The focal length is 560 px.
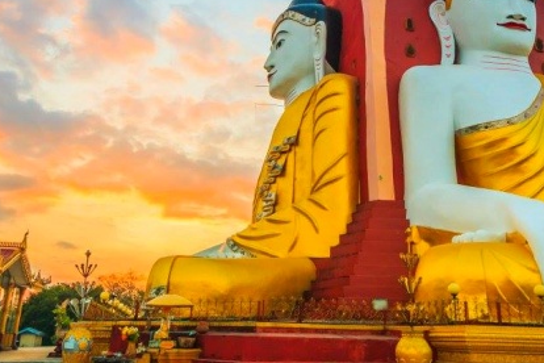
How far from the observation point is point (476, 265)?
7.93 m

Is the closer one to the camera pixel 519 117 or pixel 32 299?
pixel 519 117

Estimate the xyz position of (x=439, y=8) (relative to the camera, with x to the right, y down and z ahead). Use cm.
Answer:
(387, -399, 1255)

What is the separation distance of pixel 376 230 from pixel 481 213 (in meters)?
2.06

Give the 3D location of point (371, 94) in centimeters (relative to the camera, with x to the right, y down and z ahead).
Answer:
(214, -188, 1183)

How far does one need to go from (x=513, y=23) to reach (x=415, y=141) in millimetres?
3529

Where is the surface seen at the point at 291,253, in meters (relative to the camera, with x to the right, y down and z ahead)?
(0.41, 1.41, 11.37)

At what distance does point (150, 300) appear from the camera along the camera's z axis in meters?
9.21

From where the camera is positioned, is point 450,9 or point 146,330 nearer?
point 146,330

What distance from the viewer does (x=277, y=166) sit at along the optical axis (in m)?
12.9

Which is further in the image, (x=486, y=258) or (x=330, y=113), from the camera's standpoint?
(x=330, y=113)

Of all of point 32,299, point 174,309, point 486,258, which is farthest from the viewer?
point 32,299

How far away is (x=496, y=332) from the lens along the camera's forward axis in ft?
22.5

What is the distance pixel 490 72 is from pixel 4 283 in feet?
65.5

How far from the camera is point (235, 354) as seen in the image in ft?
26.2

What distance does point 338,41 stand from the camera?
46.3ft

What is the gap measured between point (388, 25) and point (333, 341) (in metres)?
7.65

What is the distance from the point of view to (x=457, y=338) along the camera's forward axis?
23.2 feet

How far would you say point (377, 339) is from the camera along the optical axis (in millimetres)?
8056

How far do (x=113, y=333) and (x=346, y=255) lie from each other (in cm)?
463

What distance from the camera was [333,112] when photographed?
39.3 ft

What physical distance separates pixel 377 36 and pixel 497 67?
2674 millimetres

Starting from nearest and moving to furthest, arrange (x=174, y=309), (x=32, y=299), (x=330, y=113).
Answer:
(x=174, y=309) → (x=330, y=113) → (x=32, y=299)
